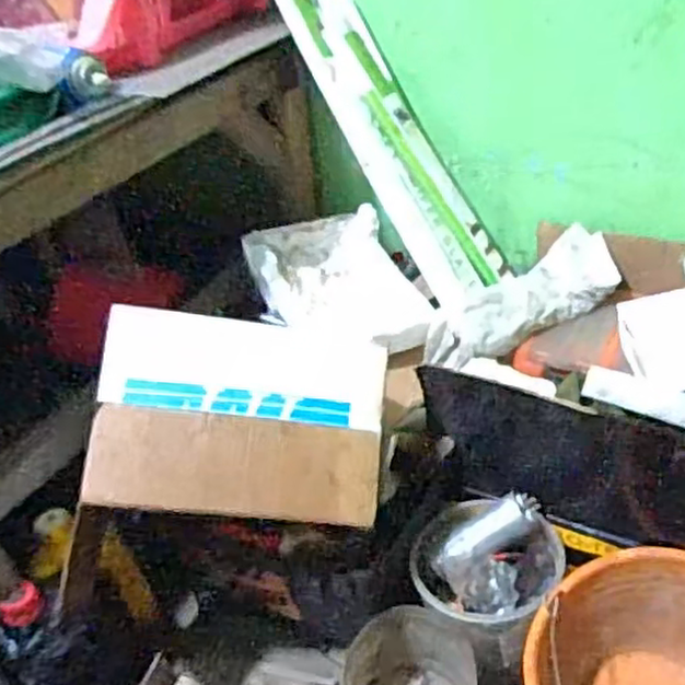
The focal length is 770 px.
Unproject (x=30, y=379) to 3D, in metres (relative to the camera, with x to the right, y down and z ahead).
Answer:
(-0.330, 0.048, 0.900)

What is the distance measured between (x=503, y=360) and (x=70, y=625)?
23.45 inches

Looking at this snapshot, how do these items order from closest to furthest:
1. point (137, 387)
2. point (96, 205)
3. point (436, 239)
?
point (137, 387) → point (96, 205) → point (436, 239)

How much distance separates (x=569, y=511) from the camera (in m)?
0.841

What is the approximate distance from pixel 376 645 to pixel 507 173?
64.8 cm

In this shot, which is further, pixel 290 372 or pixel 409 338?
pixel 409 338

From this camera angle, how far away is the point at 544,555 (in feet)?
2.725

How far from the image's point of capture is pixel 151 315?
81.9cm

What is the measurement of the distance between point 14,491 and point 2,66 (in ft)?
1.429

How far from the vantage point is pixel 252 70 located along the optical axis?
106.9 cm

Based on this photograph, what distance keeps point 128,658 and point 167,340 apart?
39.8 centimetres

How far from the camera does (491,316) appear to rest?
95.7cm

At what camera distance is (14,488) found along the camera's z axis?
900mm

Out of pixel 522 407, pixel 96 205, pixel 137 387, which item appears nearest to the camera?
pixel 137 387

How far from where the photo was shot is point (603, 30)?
3.048 ft

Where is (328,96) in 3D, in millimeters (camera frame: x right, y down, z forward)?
(-7, -299, 1004)

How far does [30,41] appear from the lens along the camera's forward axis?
792 mm

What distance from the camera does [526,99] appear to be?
3.333 ft

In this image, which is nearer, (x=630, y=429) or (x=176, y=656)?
(x=630, y=429)

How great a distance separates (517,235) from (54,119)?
60.8cm

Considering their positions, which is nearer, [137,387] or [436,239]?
[137,387]

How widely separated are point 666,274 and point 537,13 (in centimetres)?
36.4

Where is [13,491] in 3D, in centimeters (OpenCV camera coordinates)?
(-35.2, 17.2, 89.9)
